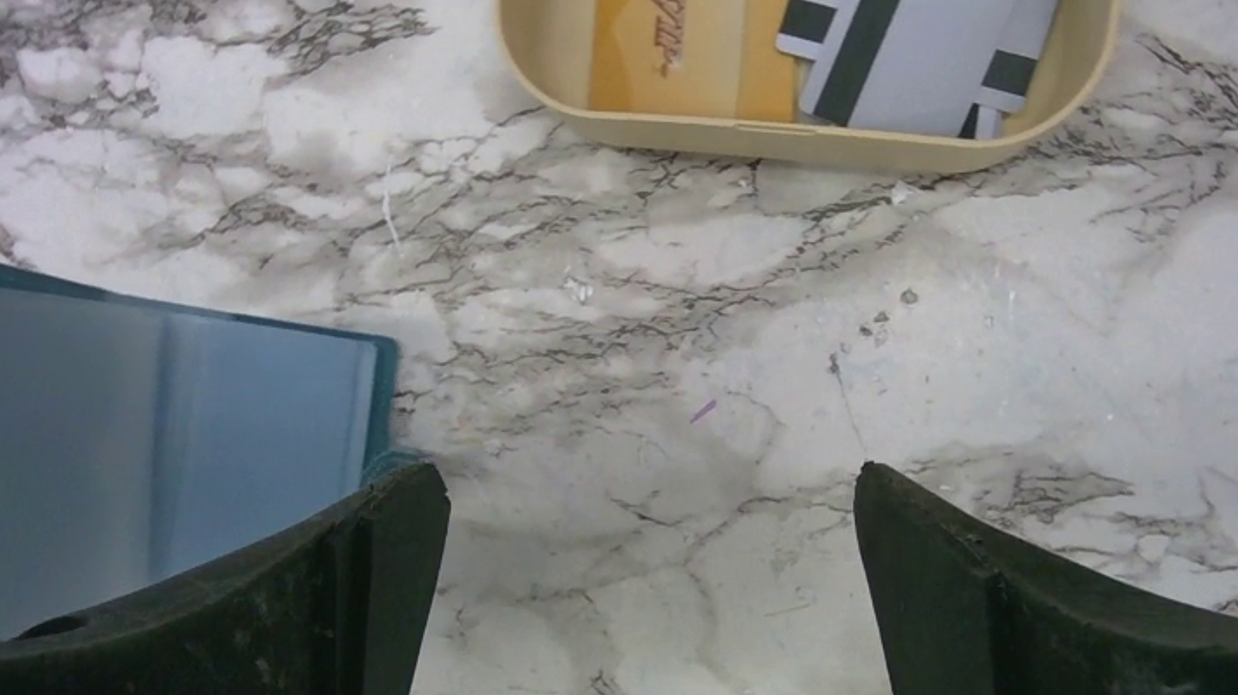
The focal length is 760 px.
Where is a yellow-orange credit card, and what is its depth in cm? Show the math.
Location: (686, 58)
Edges: (594, 42), (773, 42)
Size in pixels = 773 - 594 = 179 px
True size ~ 6.4 cm
Distance from the camera = focal length * true size / size in pixels = 760 * 6.4 / 179 = 27.2 cm
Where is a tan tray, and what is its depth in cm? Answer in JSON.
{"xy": [542, 33], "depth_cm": 26.6}
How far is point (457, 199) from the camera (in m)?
0.291
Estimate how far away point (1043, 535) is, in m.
0.265
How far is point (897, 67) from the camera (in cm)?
25.4
